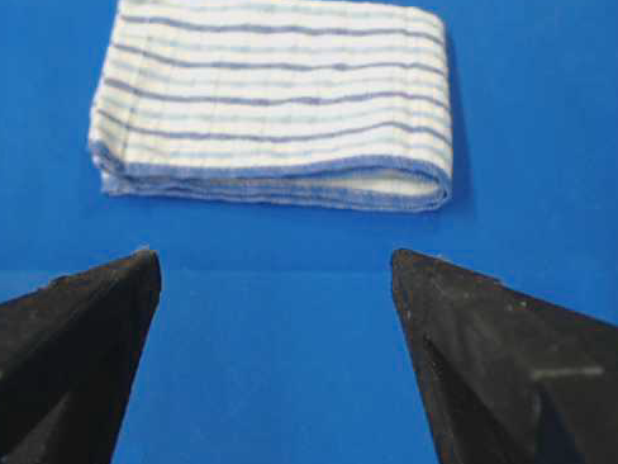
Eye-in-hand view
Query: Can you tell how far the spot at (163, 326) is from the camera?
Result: 346 mm
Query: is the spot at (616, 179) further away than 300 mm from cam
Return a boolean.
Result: true
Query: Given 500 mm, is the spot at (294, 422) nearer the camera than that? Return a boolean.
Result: true
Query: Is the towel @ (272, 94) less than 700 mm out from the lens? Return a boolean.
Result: true
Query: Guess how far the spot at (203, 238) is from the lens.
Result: 375 mm
